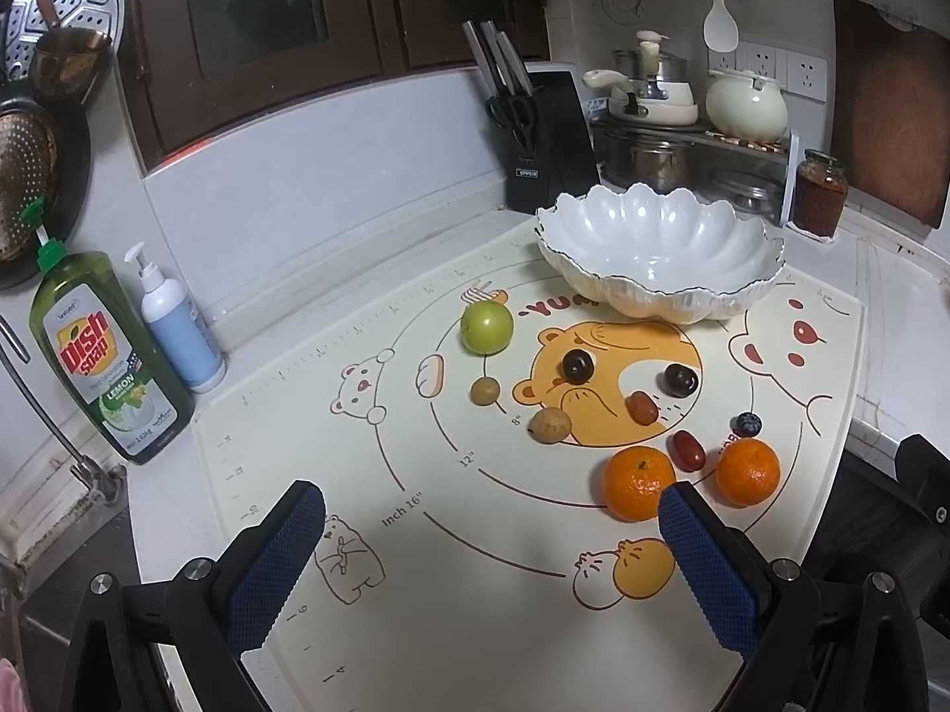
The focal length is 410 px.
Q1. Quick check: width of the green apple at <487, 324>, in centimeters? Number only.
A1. 4.7

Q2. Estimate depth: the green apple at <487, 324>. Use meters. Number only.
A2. 0.348

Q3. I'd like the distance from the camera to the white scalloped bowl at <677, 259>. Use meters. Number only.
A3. 0.462

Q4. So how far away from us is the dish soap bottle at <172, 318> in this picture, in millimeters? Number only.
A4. 324

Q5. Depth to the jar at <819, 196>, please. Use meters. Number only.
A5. 0.462

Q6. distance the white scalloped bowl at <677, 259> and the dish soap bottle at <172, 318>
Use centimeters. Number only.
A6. 59.2

